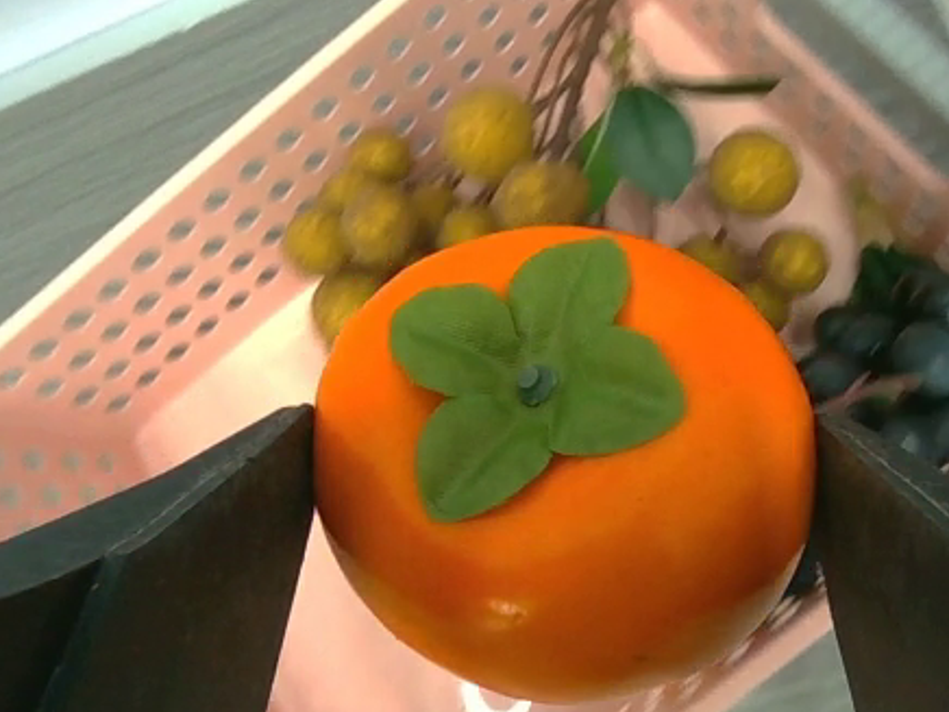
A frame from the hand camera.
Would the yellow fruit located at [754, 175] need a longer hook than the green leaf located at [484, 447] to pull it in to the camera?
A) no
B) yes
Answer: B
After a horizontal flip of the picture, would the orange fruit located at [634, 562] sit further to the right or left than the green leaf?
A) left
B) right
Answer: A
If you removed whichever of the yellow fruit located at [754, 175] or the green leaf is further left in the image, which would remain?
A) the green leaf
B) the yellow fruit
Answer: B
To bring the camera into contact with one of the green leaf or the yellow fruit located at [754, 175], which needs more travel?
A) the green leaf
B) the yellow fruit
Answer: B
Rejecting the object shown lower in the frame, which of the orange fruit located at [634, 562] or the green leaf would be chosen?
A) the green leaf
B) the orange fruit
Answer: A
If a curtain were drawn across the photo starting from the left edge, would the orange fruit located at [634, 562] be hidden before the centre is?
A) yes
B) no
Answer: B
